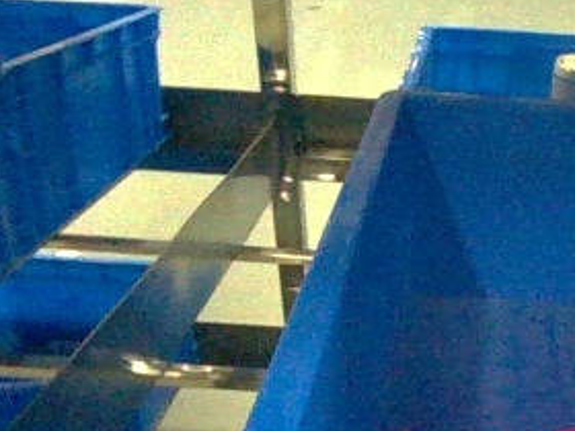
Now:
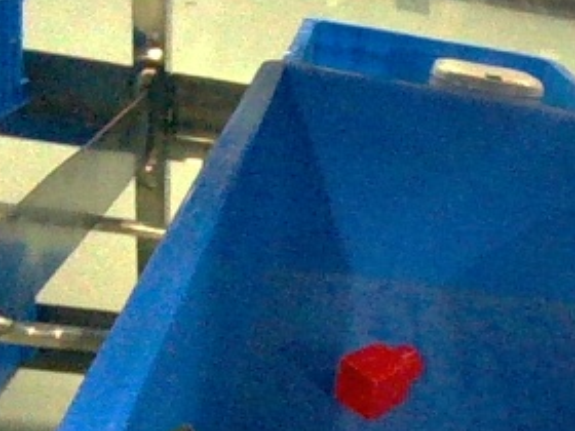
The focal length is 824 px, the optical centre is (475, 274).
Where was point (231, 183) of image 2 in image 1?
[355, 248]
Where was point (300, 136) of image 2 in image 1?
[424, 165]
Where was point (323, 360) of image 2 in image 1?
[461, 398]
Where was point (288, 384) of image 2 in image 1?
[428, 425]
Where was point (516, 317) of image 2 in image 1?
out of view
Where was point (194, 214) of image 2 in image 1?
[319, 292]
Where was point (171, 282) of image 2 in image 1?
[299, 380]
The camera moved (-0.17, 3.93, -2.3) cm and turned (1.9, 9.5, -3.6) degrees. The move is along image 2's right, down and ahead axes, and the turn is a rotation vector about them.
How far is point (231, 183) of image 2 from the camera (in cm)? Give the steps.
Same point in image 1: (355, 248)
Lens distortion: small
Without the rotation = (355, 248) rotated by (-1.9, -9.5, 3.6) degrees = (212, 263)
Shift in y = 263 - 183 = 80 px
Pixels from centre = 263 - 274 = -11 px
Depth = (focal length · move down - pixels from centre · move ahead) / shift = (824 · 3.93 - (-11) · (-2.3)) / 80 = (3238.32 - 25.3) / 80 = 3213.02 / 80 = 40.2 cm
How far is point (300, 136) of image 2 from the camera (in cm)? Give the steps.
Same point in image 1: (424, 165)
Lens distortion: small
Without the rotation = (424, 165) rotated by (-1.9, -9.5, 3.6) degrees = (291, 183)
Shift in y = 183 - 136 = 47 px
Pixels from centre = 183 - 274 = -91 px
Depth = (focal length · move down - pixels from centre · move ahead) / shift = (824 · 3.93 - (-91) · (-2.3)) / 47 = (3238.32 - 209.3) / 47 = 3029.02 / 47 = 64.4 cm
